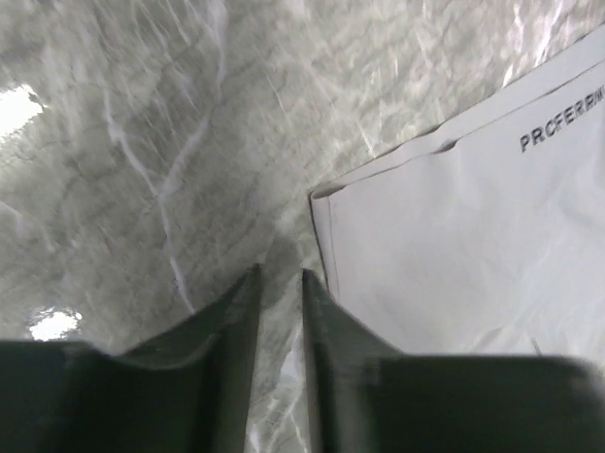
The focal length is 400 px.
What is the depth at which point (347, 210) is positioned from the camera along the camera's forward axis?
0.536 ft

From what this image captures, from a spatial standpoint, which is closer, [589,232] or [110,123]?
[110,123]

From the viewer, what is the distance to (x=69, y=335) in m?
0.13

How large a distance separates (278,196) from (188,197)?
3.3cm

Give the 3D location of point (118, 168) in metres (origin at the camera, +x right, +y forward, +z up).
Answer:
(-0.056, 0.121, 0.018)

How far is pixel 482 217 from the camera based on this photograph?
0.20 metres

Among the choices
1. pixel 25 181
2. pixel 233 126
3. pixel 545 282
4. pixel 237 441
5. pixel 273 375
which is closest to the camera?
pixel 237 441

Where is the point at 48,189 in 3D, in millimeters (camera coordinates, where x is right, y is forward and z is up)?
(-73, 115, 11)

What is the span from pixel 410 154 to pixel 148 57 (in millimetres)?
106

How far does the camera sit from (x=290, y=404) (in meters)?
0.18

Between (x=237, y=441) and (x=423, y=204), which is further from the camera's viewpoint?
(x=423, y=204)

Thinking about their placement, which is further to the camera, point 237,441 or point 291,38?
point 291,38

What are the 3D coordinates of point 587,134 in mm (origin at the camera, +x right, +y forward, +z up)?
(154, 219, 50)

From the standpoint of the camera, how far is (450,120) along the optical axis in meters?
0.17

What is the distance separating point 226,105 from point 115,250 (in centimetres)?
5.9

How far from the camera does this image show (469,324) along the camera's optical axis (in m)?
0.22

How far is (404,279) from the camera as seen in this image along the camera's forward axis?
0.19 metres

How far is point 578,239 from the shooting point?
241 millimetres

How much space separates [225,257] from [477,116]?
0.415 feet

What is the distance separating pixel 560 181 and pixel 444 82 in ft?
0.34

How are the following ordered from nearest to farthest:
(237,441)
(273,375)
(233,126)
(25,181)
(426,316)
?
(237,441), (25,181), (233,126), (273,375), (426,316)

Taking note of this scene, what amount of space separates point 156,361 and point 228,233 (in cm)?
8.0

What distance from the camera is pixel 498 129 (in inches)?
7.39
